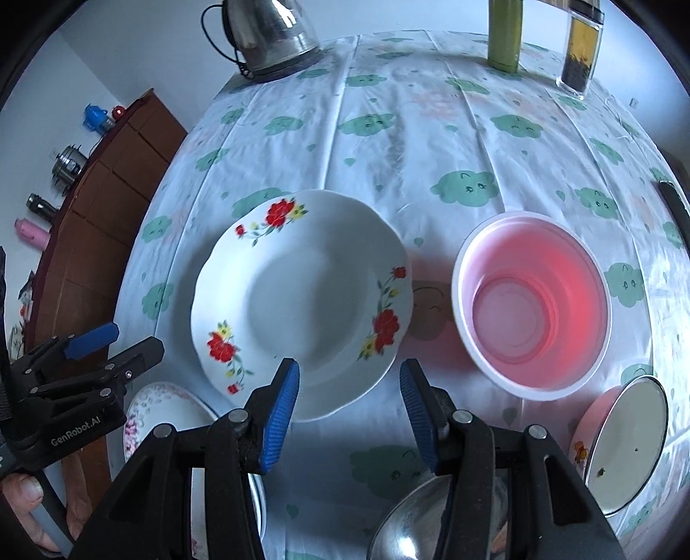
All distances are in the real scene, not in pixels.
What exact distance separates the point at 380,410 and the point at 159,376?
0.227m

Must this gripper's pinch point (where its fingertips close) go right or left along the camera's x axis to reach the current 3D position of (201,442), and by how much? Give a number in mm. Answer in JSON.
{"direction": "left", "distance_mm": 48}

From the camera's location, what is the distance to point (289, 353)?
197mm

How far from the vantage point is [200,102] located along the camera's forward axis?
149.1cm

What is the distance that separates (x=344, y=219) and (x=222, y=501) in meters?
0.192

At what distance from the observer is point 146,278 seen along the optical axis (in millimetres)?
271

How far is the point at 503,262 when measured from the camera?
0.170 meters

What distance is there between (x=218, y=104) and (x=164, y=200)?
275mm

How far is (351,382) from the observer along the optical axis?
0.157 metres

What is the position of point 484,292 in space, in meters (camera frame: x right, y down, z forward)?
(0.101, -0.003, 0.178)

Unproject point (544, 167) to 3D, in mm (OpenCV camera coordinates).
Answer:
(209, -137, 198)

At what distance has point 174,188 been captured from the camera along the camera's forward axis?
31.9cm

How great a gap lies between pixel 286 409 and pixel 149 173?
2.270 metres

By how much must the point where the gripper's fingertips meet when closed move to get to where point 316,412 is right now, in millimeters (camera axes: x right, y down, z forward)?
(-20, 34, 22)

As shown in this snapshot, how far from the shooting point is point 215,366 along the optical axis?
0.181m

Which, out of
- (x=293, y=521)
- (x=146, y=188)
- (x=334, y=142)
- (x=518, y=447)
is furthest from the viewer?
(x=146, y=188)

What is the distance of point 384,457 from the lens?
0.158 meters

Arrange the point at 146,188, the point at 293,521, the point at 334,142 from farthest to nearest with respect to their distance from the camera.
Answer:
the point at 146,188 → the point at 334,142 → the point at 293,521

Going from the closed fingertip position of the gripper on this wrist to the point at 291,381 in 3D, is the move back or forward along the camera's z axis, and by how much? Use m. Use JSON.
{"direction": "back", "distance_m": 0.025}

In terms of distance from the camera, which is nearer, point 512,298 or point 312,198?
point 512,298

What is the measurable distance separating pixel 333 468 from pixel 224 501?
0.144 meters

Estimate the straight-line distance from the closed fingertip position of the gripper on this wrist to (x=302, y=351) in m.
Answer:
0.075

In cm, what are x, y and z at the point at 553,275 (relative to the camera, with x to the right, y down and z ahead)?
(15.4, -1.6, 15.5)

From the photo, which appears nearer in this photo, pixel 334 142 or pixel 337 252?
pixel 337 252

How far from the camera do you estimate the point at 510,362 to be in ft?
0.520

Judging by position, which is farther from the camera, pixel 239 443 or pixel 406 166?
pixel 406 166
